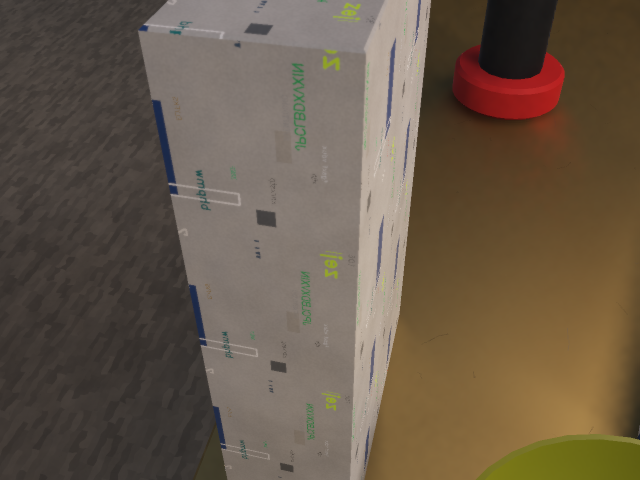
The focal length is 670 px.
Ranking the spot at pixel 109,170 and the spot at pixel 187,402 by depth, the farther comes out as the spot at pixel 109,170.
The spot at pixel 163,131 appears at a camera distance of 0.20 m.
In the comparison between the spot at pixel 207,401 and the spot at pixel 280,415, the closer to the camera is the spot at pixel 280,415.
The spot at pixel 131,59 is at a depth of 2.81 m.
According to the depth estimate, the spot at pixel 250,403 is 0.28 m from the camera.
